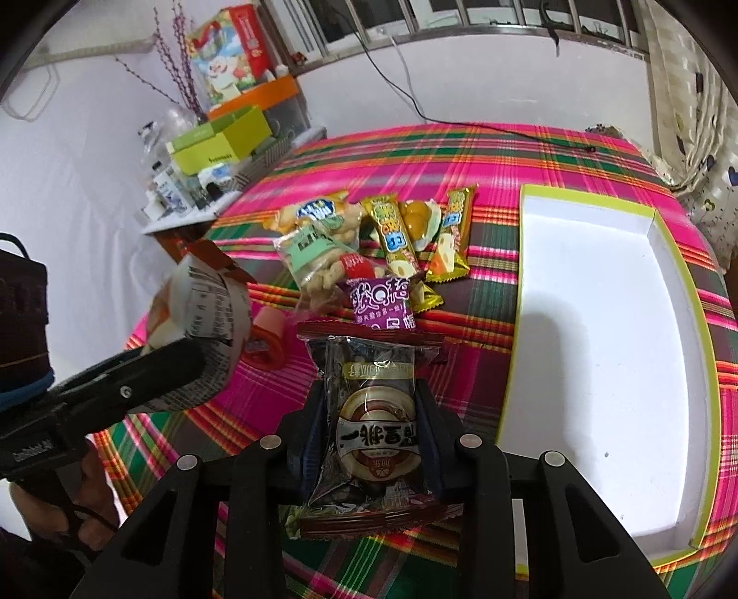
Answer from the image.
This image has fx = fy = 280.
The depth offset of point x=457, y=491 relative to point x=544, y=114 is -405mm.
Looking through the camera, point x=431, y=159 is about 365mm away.
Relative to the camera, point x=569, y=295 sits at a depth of 170mm.
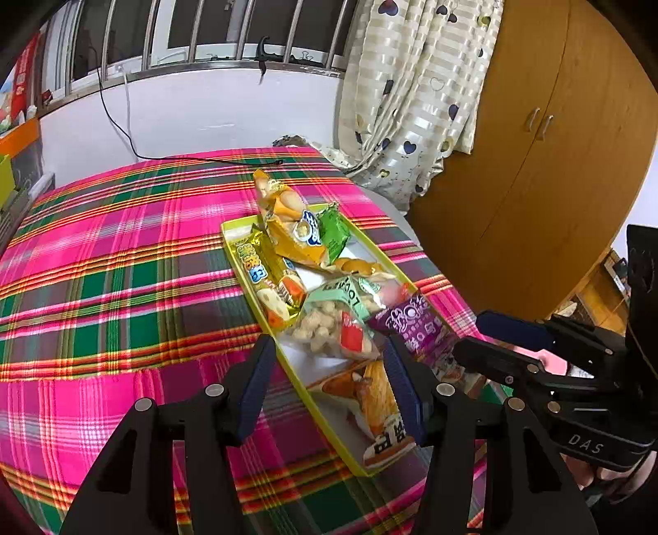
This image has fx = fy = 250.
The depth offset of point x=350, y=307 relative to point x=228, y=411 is 121mm.
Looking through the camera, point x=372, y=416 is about 142mm away.
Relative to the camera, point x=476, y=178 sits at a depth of 783mm.
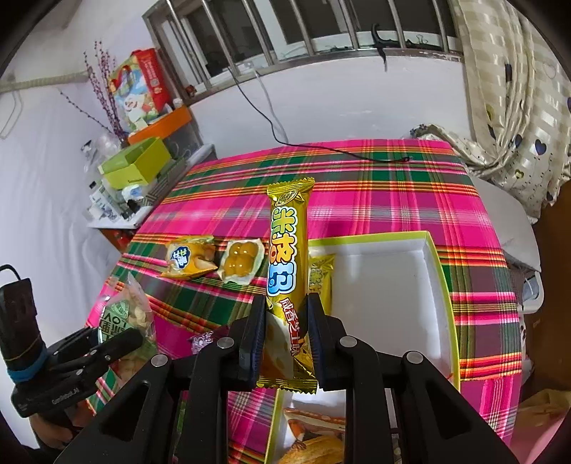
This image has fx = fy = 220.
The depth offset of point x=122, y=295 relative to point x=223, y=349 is 82mm.
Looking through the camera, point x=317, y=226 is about 318mm away.
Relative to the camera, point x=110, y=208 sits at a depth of 623mm.
